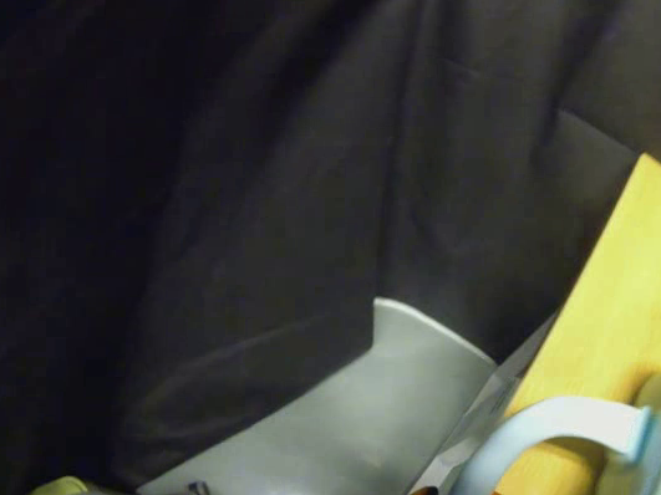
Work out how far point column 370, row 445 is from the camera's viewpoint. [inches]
About 28.0 in
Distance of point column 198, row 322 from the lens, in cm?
About 59.6 cm
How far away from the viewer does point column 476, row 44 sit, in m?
About 0.475 m
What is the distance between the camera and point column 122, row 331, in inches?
About 20.1 in
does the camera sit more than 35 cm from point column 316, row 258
Yes
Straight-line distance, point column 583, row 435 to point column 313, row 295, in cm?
About 60.1 cm
